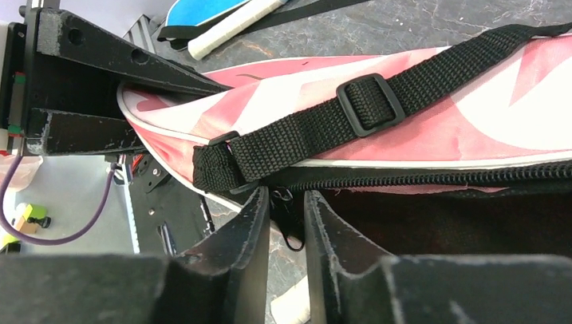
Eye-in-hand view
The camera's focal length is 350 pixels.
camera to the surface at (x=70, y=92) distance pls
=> That's 0.174 m.
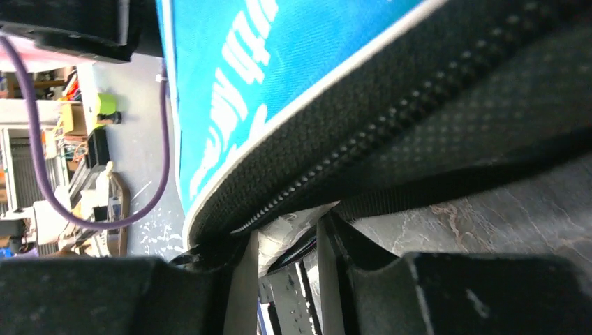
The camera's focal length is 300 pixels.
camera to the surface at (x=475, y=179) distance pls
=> That's 0.135 m.
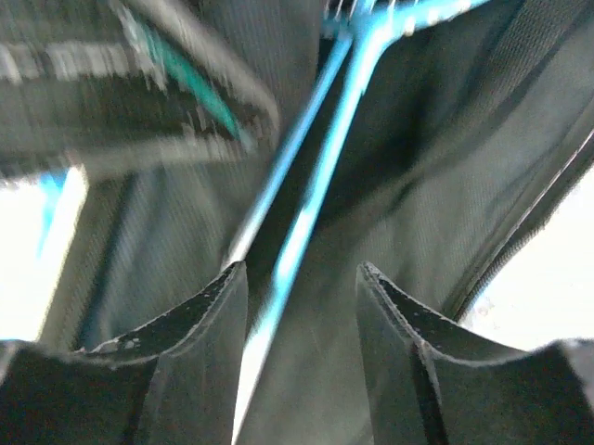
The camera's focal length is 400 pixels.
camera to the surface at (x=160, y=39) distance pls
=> That's 0.077 m.
